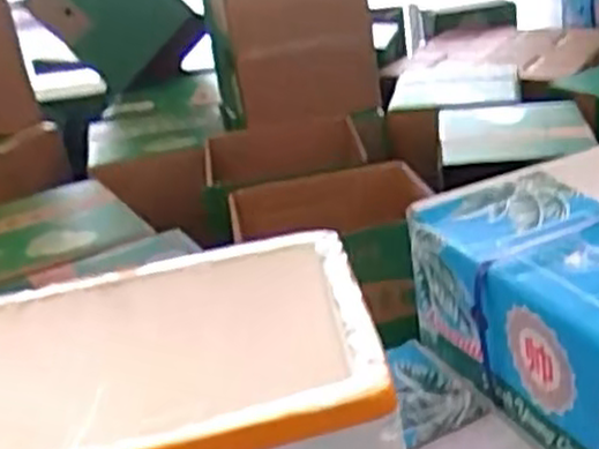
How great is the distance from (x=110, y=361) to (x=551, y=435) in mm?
375

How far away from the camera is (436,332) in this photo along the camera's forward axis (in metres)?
0.88

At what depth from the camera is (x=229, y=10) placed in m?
1.60

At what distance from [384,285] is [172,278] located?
45.7cm

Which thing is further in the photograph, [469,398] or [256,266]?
[469,398]

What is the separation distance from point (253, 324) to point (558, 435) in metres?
0.27

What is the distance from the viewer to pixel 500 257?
75.1 cm

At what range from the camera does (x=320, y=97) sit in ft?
5.30

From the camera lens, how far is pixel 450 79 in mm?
1846

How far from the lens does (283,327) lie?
722 millimetres

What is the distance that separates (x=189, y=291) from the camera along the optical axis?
2.418 ft

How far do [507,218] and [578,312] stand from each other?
0.20 m

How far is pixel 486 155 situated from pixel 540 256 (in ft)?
2.08

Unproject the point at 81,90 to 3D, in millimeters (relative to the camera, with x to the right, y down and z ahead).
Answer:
(-464, -291, 2022)

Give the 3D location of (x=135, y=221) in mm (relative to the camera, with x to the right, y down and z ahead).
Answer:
(-235, -3, 1345)

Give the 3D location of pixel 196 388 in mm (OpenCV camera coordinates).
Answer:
(-82, 137, 738)

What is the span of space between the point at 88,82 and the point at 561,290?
1.53 metres

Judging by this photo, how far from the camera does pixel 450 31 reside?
2.38m

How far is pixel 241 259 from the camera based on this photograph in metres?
0.73
